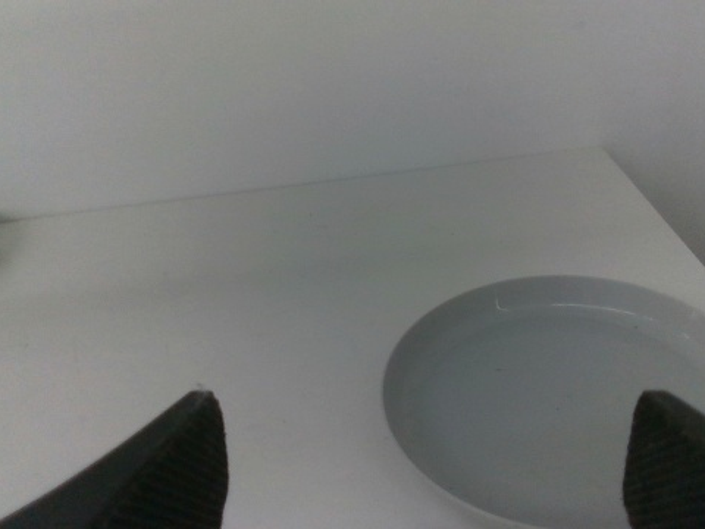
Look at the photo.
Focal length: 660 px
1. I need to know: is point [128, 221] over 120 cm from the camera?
No.
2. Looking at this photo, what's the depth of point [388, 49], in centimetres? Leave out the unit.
57
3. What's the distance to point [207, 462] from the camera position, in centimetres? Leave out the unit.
11
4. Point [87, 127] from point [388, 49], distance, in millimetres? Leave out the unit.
274
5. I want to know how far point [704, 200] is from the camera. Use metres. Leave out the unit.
0.65
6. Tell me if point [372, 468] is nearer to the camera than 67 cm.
Yes.
